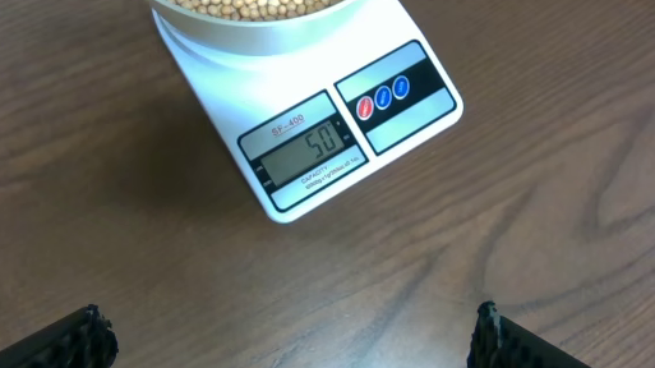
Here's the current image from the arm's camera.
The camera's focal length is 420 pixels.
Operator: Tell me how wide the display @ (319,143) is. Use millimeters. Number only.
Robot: 21
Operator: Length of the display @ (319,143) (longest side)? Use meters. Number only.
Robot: 0.053
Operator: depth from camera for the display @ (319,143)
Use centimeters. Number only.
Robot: 26.9
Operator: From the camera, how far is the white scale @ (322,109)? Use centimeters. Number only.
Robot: 27.1
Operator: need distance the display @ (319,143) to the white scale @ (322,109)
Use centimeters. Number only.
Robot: 2.3
